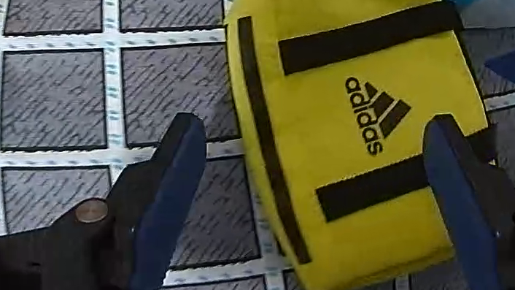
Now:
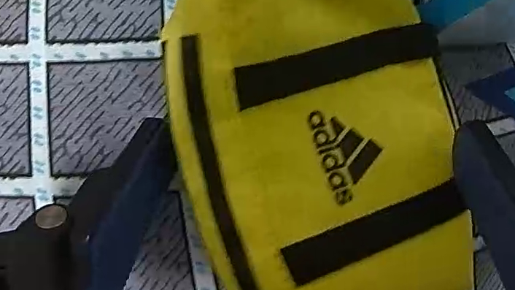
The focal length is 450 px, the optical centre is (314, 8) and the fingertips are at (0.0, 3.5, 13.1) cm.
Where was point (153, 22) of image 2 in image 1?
[215, 12]
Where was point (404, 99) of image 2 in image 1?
[430, 67]
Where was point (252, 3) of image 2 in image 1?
out of view
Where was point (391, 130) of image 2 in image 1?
[418, 92]
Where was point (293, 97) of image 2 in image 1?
[332, 65]
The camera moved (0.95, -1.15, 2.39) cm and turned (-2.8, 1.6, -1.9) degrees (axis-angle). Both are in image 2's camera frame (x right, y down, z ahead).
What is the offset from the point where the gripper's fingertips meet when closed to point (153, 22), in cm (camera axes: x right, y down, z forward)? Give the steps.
Match in image 1: (215, 12)
Lens distortion: too large to triangulate
Estimated depth ≈ 12.8 cm
Right of the camera ≈ -4.8 cm
Down from the camera ≈ 0.4 cm
Offset = (right, down, depth) - fingertips = (-4.8, 0.4, 12.8) - (0.0, 3.5, 13.1) = (-4.8, -3.1, -0.3) cm
Would closing now pinch that exact spot? no
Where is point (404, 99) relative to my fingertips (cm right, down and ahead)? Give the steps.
Match in image 1: (430, 67)
Lens distortion: small
Corrected for the turn = (430, 67) rotated by (2.8, -1.6, 1.9) degrees = (414, 48)
Parallax in y = 48 - 99 = -51 px
Pixels from centre = 48 - 8 = 40 px
Depth = (focal length × move down - pixels from centre × move ahead) / parallax = (450 × (-1.15) - 40 × 2.39) / (-51) = (-517.5 - 95.6) / (-51) = -613.1 / (-51) = 12.0 cm
Right of the camera = (x - centre x) × depth / focal length = (404 - 314) × 12.0 / 450 = 2.4 cm
Down from the camera = (y - centre y) × depth / focal length = (99 - 8) × 12.0 / 450 = 2.4 cm
Offset = (right, down, depth) - fingertips = (2.4, 2.4, 12.0) - (0.0, 3.5, 13.1) = (2.4, -1.1, -1.1) cm
Would closing now pinch that exact spot? maybe
